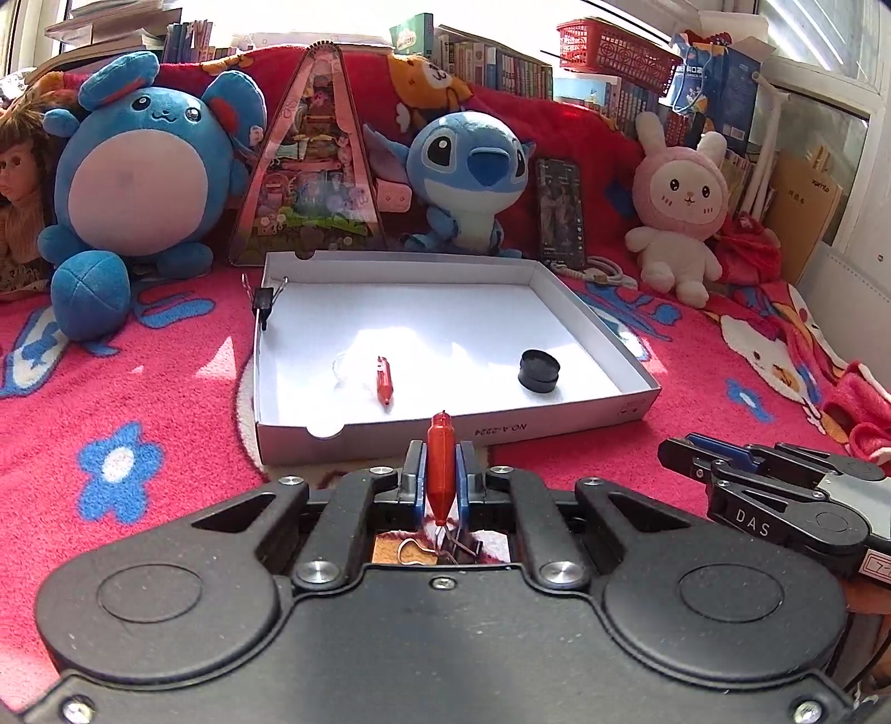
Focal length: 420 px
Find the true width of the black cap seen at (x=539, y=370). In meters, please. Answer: 0.032 meters
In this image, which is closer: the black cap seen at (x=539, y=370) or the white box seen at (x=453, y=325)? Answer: The black cap
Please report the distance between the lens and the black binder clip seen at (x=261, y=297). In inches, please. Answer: 11.6 inches
